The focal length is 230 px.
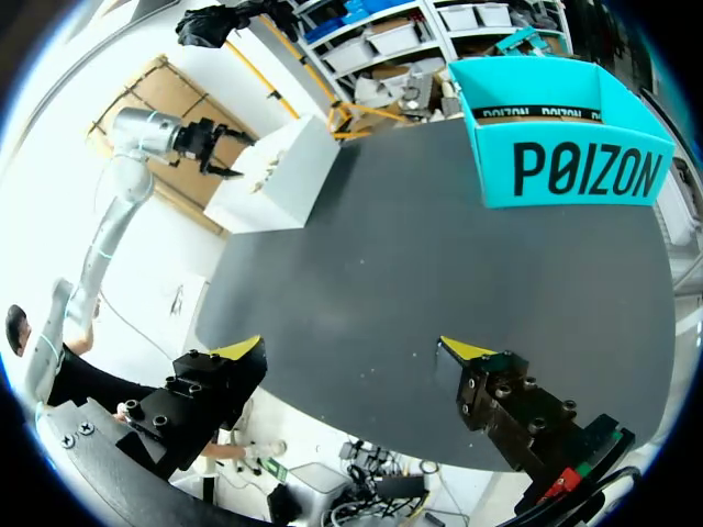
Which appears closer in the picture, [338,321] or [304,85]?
[338,321]

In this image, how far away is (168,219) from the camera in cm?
112.6

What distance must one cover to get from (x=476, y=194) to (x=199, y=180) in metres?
1.51

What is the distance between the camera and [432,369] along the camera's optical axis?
26.8cm

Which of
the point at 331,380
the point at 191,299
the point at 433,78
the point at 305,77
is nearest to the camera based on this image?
the point at 331,380

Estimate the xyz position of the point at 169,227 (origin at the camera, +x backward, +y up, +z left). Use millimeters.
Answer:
(-1138, 212, 1161)

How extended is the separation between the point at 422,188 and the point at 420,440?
0.42m

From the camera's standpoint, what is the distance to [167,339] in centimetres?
108.8

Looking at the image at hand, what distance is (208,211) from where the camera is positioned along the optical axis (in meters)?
0.62

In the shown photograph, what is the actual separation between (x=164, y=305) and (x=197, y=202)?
27.43 inches

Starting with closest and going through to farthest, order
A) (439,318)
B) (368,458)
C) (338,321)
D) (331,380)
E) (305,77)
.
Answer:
1. (439,318)
2. (331,380)
3. (338,321)
4. (368,458)
5. (305,77)

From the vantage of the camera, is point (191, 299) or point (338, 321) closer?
point (338, 321)

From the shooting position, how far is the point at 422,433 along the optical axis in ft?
0.76

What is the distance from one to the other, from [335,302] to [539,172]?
0.38m

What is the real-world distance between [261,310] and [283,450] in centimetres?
115.1

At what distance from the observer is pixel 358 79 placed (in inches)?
77.57

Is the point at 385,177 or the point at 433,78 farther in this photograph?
the point at 433,78

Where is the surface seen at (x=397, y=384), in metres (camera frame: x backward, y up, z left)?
(-0.281, -0.168, -0.061)

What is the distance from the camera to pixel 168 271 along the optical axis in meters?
1.14

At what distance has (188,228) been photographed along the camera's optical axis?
4.086 feet

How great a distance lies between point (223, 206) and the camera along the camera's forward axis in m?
0.55

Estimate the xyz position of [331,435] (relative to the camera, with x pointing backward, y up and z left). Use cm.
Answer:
(-92.7, -87.5, 10.6)

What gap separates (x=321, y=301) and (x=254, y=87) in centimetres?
213.8
